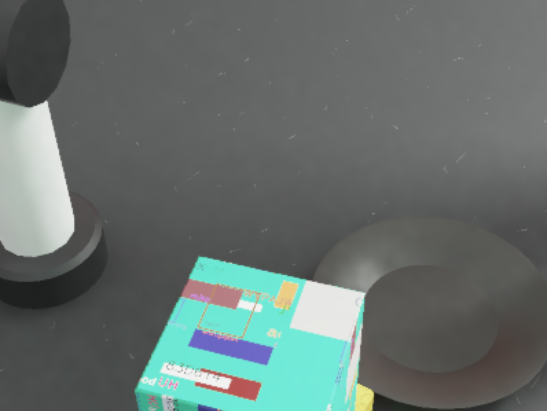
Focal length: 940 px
the spot at pixel (162, 178) → the plate at (443, 311) length (mm): 231
the spot at pixel (385, 358) observed depth (mm): 574
depth margin the spot at pixel (162, 178) over the spot at pixel (39, 175) (mm): 142
the spot at pixel (65, 140) depth (from camera) (mm): 729
the plate at (443, 311) z-depth (mm): 600
distance the spot at pixel (378, 290) to the spot at pixel (385, 358) (mm): 54
the spot at pixel (489, 397) depth estimate (mm): 540
the spot at pixel (85, 250) depth (from camera) (mm): 601
